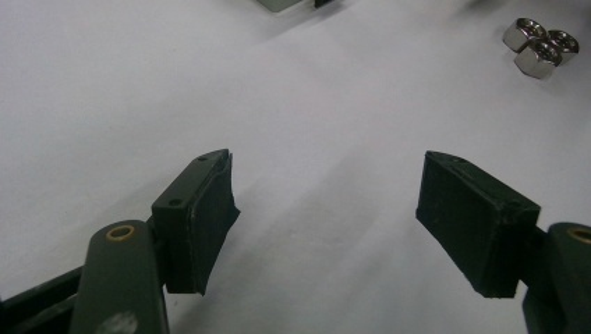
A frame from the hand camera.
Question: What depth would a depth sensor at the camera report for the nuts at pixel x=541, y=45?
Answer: 19 centimeters

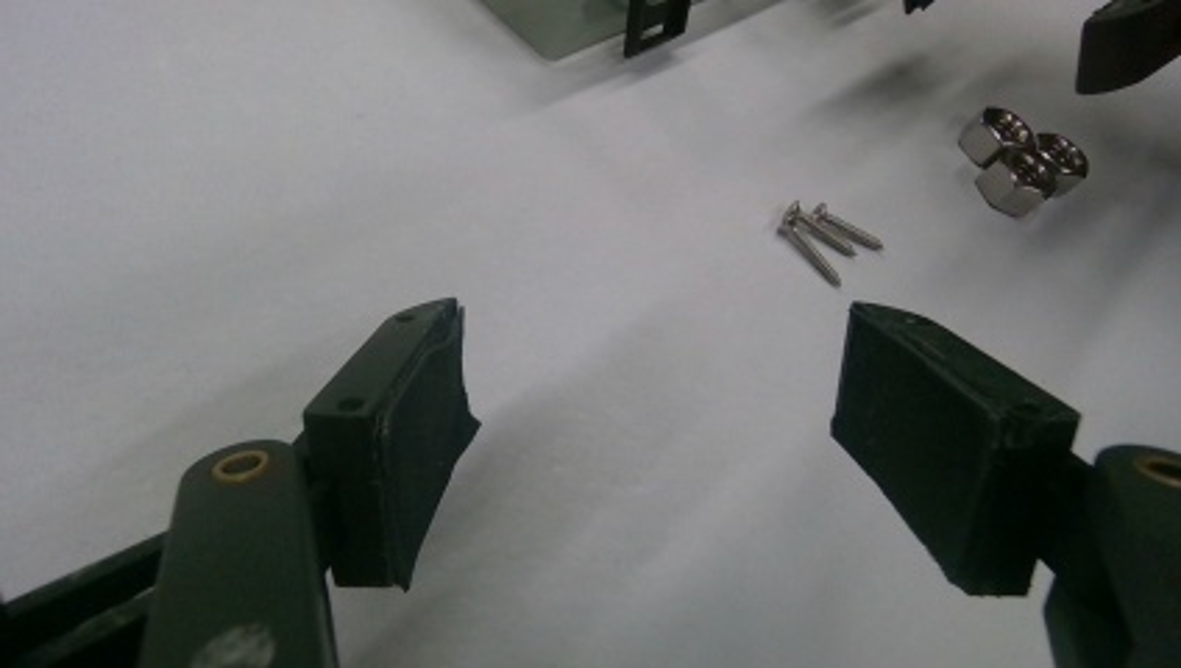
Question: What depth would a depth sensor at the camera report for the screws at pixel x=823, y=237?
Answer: 18 centimeters

